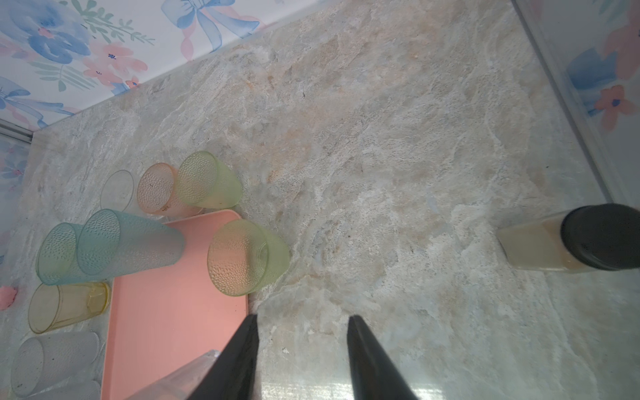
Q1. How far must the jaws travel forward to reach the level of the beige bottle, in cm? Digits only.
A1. 9.0

